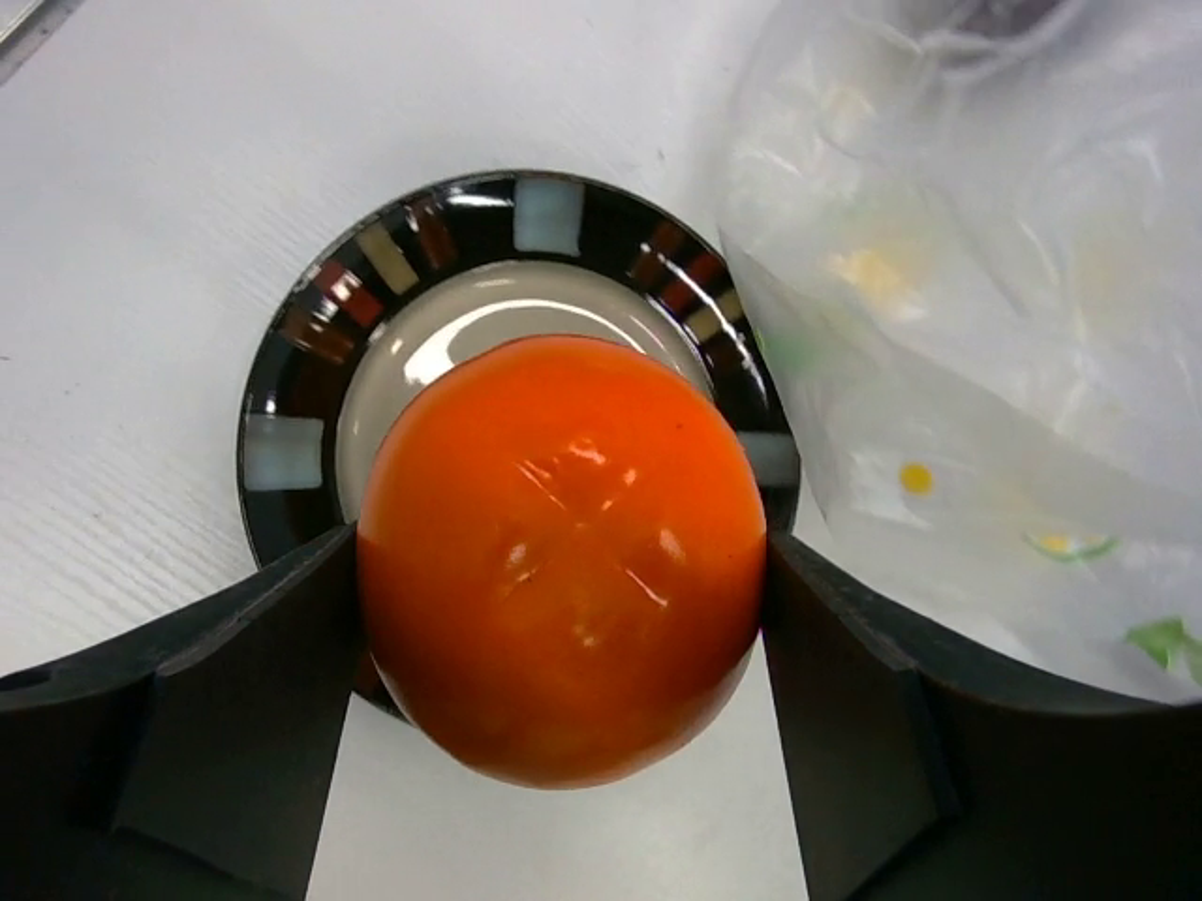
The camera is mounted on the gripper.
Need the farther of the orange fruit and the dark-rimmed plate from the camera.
the dark-rimmed plate
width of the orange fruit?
The orange fruit: about 0.070 m.
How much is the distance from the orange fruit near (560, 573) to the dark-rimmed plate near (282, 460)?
Approximately 0.190 m.
